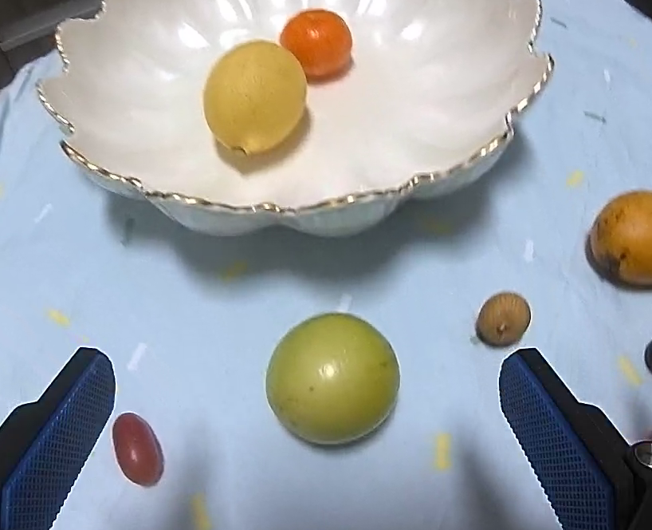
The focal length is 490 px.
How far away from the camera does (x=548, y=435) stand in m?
0.087

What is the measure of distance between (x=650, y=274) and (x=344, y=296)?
14.7 centimetres

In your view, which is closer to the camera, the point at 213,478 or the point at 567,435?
the point at 567,435

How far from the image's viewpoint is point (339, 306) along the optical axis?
0.722 feet

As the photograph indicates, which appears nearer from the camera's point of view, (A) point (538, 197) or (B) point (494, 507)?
(B) point (494, 507)

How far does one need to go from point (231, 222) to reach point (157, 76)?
0.562ft

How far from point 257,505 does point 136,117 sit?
223 millimetres

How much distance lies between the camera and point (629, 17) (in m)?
0.320

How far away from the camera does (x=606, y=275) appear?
0.713ft

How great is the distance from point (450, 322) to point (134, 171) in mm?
167

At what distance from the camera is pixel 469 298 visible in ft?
0.715

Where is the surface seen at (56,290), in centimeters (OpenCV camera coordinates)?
(-13.8, 1.6, 22.6)

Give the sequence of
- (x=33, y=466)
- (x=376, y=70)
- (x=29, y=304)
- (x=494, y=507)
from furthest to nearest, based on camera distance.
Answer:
(x=376, y=70) > (x=29, y=304) > (x=494, y=507) > (x=33, y=466)

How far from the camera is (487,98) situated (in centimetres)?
25.0

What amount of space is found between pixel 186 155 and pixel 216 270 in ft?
0.247

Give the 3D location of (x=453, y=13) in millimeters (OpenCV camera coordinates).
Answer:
(87, -164, 287)

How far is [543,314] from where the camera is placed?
0.210 metres

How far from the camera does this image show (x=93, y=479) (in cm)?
17.8

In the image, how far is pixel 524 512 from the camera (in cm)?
16.5

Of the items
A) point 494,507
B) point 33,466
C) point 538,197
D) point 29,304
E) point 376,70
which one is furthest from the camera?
point 376,70

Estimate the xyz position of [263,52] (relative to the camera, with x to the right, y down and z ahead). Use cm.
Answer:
(-3.1, -10.7, 23.0)

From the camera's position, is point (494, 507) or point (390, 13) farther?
point (390, 13)

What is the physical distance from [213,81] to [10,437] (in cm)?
20.1
